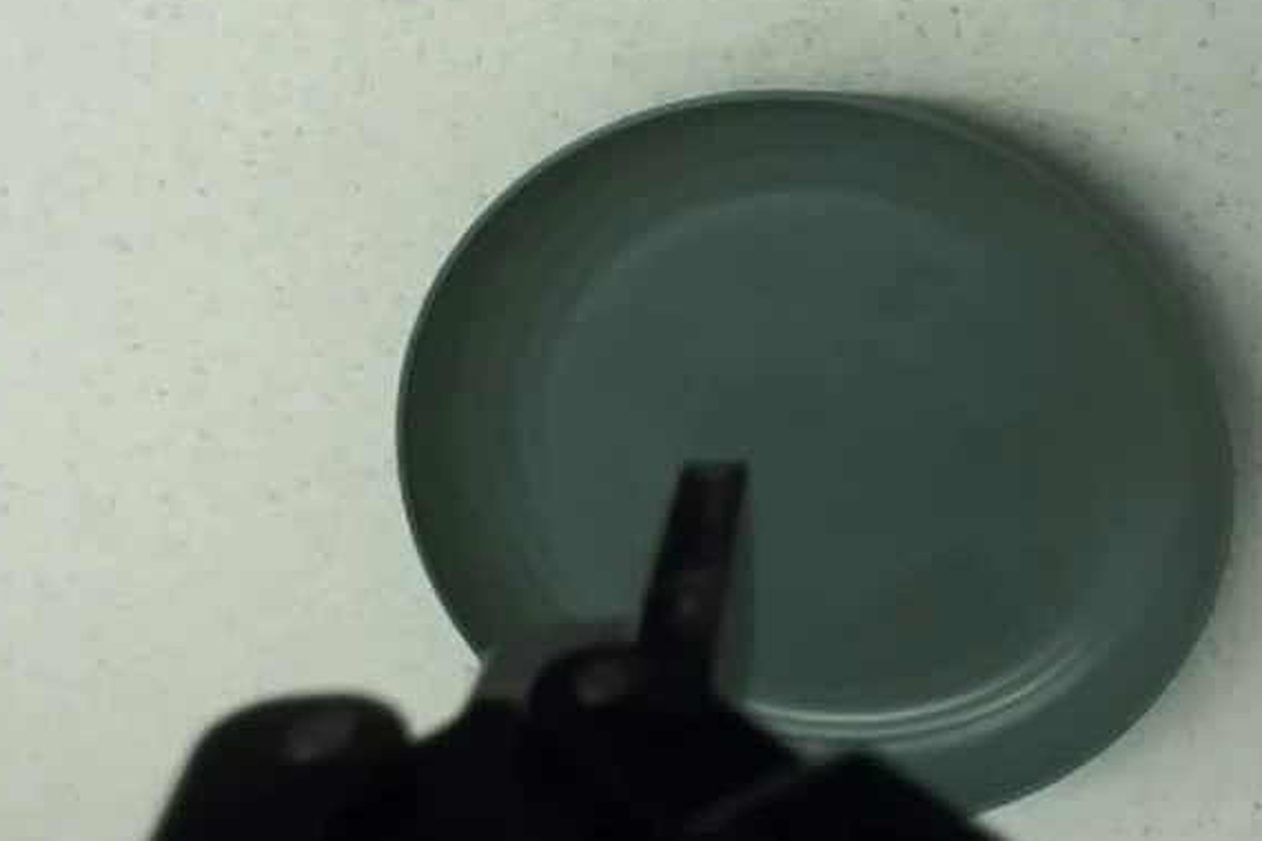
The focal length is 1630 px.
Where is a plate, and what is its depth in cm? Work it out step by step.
Pixel: (786, 285)
Edge pixels: (430, 292), (1224, 547)
Span in the image = √((1224 - 430)² + (547 - 292)²) = 834 px
Real span ≈ 25.3 cm
Depth = focal length · real span / span in the image = 1630 · 25.3 / 834 = 49.4 cm
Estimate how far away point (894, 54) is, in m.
0.464
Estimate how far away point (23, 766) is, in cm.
62.8
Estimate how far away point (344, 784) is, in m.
0.103
